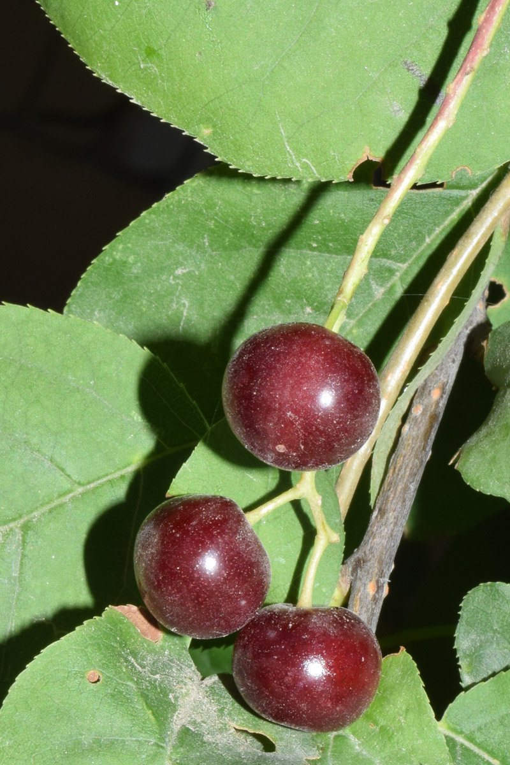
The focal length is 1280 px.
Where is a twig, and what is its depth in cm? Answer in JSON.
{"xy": [403, 484], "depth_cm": 9.4}
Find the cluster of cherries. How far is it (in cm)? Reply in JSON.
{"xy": [233, 565], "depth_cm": 7.8}
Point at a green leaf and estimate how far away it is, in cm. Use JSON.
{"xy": [262, 265], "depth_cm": 10.1}
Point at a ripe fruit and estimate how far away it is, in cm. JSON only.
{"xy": [301, 396], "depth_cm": 7.5}
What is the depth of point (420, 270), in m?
0.101
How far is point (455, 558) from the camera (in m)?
0.122
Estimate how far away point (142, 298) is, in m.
0.102
